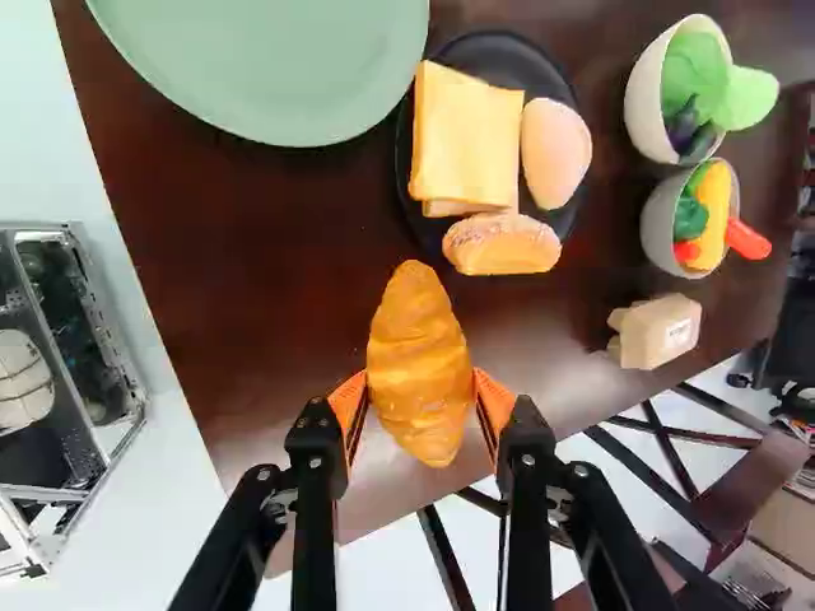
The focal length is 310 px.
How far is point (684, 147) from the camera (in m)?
0.36
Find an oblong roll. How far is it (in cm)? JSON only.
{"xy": [501, 246], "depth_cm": 30.6}
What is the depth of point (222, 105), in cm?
23.0
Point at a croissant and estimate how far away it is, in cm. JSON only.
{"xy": [419, 362], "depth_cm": 16.7}
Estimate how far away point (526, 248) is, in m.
0.32
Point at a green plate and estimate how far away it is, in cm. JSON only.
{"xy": [266, 63], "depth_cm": 23.7}
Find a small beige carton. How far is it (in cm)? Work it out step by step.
Position in the image: (661, 334)
Opposite edges: (609, 344), (699, 322)
Span in the image = √((699 - 609)² + (344 - 322)²) = 93 px
Real span ≈ 13.7 cm
Distance from the camera = focal length × real span / span in the image = 310 × 13.7 / 93 = 45.7 cm
